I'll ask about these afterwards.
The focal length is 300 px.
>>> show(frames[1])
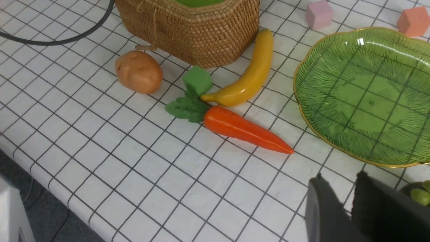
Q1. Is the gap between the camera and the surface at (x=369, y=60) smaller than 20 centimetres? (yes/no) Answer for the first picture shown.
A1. No.

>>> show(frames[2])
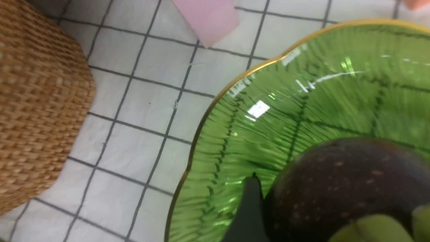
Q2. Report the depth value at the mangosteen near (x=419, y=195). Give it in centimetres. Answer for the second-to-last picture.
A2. ~35.5 centimetres.

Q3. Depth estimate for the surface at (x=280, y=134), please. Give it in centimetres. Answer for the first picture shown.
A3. ~47.5 centimetres.

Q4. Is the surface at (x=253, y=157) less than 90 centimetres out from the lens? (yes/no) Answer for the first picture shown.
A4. Yes.

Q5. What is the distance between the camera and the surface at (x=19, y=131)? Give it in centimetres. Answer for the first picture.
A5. ~53.3 centimetres.

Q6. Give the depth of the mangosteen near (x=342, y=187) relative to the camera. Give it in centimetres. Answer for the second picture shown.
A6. ~8.9 centimetres.

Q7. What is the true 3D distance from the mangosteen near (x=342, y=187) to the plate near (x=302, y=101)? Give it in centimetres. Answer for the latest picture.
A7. ~14.6 centimetres.

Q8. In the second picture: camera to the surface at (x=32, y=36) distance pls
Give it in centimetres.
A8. ~21.6 centimetres.

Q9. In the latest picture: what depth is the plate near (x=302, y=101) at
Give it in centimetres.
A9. ~22.8 centimetres.

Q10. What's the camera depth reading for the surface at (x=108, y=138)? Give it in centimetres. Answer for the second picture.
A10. ~26.3 centimetres.

